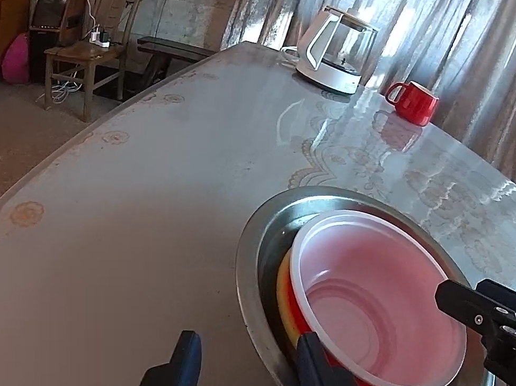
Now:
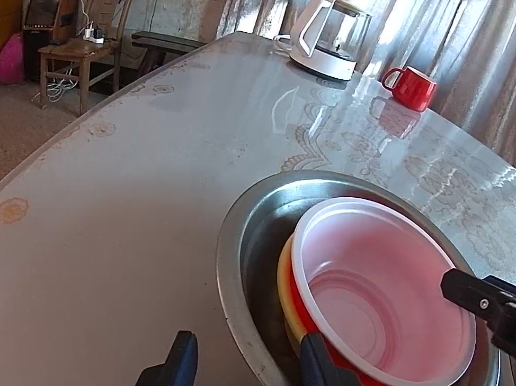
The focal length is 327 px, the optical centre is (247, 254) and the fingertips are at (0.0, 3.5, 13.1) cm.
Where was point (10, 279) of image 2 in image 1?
[25, 281]
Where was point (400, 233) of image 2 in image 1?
[398, 246]
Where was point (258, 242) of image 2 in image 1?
[271, 254]
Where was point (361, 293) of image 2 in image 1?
[357, 301]
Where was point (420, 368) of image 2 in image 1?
[413, 373]
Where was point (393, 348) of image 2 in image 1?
[386, 354]
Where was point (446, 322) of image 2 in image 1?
[439, 331]
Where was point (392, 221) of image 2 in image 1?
[390, 234]
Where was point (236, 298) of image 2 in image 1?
[255, 307]
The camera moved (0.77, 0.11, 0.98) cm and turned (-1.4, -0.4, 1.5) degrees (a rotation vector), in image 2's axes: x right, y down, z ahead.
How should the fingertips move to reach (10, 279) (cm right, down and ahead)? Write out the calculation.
Match in image 1: (25, 281)
Lens distortion: too large to triangulate
Depth by eye ≈ 15.2 cm
Right of the camera ≈ -13.7 cm
Down from the camera ≈ 1.4 cm
Offset = (right, down, depth) - fingertips = (-13.7, 1.4, 15.2) - (0.0, 3.5, 13.1) = (-13.7, -2.1, 2.1) cm
Between the fingers? no
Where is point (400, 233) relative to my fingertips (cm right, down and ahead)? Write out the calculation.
Match in image 1: (398, 246)
Lens distortion: too large to triangulate
Depth by eye ≈ 18.6 cm
Right of the camera ≈ 9.5 cm
Down from the camera ≈ -1.3 cm
Offset = (right, down, depth) - fingertips = (9.5, -1.3, 18.6) - (0.0, 3.5, 13.1) = (9.5, -4.8, 5.5) cm
Between the fingers? no
